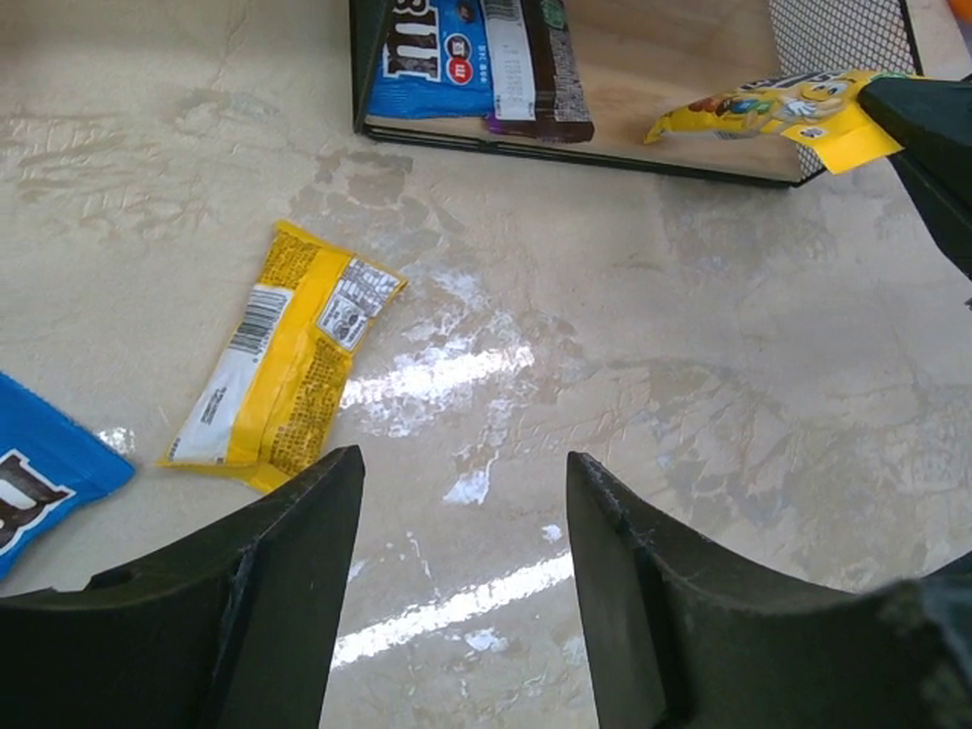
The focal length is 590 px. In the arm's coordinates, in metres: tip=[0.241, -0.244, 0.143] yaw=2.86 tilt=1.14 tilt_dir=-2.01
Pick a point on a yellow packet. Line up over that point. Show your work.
Yellow packet: at (258, 424)
Spot straight below the gripper: (380, 496)
Error right in the image ≈ -0.053 m
Error up in the image ≈ 0.025 m
Image right, in the arm's axes = (cos(yaw), sin(yaw)) = (cos(2.86), sin(2.86)) = (-0.961, 0.278)
Image up, in the arm's axes = (-sin(yaw), cos(yaw)) = (-0.278, -0.961)
Move = error right × image right + error up × image up = -0.053 × (-0.961, 0.278) + 0.025 × (-0.278, -0.961) = (0.044, -0.039) m
Goal = tip + move = (0.241, -0.244) + (0.044, -0.039) = (0.285, -0.283) m
Distance to move = √(0.044² + (-0.039)²) = 0.059 m
Lined up before moving (within 0.02 m)? 0.059 ≥ 0.02, so no
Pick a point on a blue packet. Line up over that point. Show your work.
Blue packet: at (55, 467)
Spot straight below the gripper: (380, 496)
Error right in the image ≈ -0.124 m
Error up in the image ≈ 0.007 m
Image right, in the arm's axes = (cos(yaw), sin(yaw)) = (cos(2.86), sin(2.86)) = (-0.961, 0.278)
Image up, in the arm's axes = (-sin(yaw), cos(yaw)) = (-0.278, -0.961)
Move = error right × image right + error up × image up = -0.124 × (-0.961, 0.278) + 0.007 × (-0.278, -0.961) = (0.117, -0.041) m
Goal = tip + move = (0.241, -0.244) + (0.117, -0.041) = (0.358, -0.285) m
Distance to move = √(0.117² + (-0.041)²) = 0.124 m
Lined up before moving (within 0.02 m)? 0.124 ≥ 0.02, so no
